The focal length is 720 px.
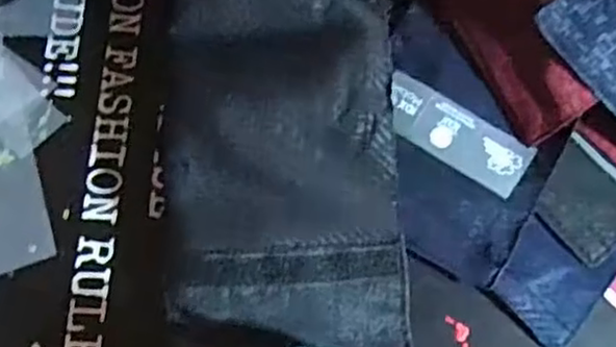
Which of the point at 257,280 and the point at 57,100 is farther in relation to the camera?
the point at 57,100

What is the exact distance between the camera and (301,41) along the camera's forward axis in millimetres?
454

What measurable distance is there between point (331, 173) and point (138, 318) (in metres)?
0.142

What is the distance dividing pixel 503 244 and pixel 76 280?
261 mm

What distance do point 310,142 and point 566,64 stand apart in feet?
0.553

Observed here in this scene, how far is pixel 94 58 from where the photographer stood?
1.612 feet

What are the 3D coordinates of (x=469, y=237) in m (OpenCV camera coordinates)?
(0.099, 0.039, 0.452)

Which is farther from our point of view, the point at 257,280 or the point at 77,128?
the point at 77,128

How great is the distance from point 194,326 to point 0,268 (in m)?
0.125

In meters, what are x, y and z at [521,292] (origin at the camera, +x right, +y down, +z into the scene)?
(0.128, 0.071, 0.445)

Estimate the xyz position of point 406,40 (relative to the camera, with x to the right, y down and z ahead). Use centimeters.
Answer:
(6.8, -9.2, 49.8)

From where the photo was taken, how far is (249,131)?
44.2 cm

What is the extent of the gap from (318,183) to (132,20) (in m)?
0.185

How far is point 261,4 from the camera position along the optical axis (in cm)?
45.6

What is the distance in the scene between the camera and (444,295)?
445mm

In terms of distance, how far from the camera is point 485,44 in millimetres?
480

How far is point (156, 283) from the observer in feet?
1.421

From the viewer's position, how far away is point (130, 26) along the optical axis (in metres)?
0.500

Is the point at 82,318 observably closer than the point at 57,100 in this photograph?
Yes

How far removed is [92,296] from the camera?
0.439 m

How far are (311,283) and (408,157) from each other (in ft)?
0.344
